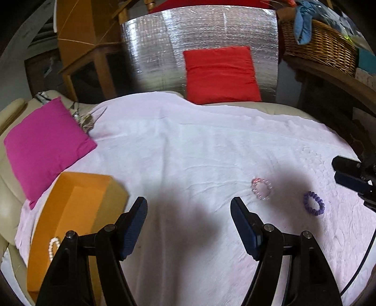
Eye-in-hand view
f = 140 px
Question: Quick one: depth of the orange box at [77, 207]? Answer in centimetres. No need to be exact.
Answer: Roughly 25cm.

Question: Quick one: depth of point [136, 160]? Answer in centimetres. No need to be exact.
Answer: Roughly 35cm.

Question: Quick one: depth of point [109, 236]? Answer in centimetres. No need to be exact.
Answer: Roughly 7cm.

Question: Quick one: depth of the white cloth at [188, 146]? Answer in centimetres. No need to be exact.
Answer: Roughly 36cm.

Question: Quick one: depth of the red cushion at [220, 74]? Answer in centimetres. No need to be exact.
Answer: Roughly 65cm.

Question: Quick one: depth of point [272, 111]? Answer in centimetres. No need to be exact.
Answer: Roughly 51cm.

